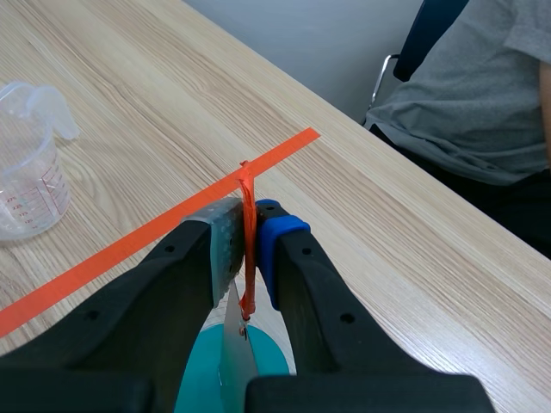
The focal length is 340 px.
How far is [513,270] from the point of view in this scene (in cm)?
35.3

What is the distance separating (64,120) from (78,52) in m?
0.195

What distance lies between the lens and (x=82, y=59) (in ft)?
1.436

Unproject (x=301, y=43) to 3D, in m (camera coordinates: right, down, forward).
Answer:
(0.053, -0.405, 0.839)

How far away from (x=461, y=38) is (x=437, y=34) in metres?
0.122

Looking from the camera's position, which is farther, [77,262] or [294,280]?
[77,262]

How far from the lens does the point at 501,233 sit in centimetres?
38.1

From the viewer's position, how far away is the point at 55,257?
0.280 metres

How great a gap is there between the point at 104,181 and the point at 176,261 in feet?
0.968

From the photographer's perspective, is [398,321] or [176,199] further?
[176,199]

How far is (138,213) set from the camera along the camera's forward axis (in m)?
0.319

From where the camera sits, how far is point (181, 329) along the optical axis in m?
0.087

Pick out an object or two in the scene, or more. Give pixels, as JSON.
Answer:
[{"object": "orange-red string", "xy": [247, 259]}]

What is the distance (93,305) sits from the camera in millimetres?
65

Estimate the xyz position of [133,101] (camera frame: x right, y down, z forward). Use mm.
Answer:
(-180, -126, 408)

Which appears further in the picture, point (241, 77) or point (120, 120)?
point (241, 77)

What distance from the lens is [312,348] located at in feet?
0.230

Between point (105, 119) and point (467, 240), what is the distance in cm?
42.8
